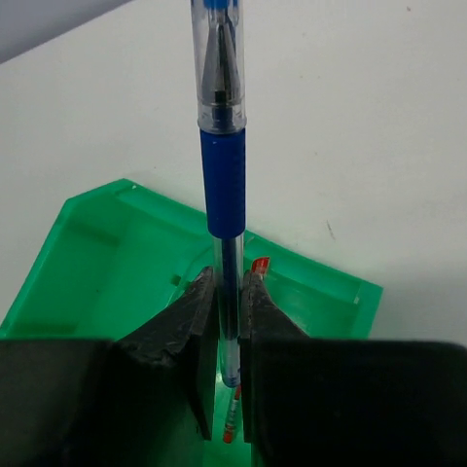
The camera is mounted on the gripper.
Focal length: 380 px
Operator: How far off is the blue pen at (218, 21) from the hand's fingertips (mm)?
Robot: 94
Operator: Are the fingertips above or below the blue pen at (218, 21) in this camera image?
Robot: below
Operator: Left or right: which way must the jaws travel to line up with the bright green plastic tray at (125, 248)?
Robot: left
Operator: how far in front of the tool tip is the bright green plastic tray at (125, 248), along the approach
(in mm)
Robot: 133
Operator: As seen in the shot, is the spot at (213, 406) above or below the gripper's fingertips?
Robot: below
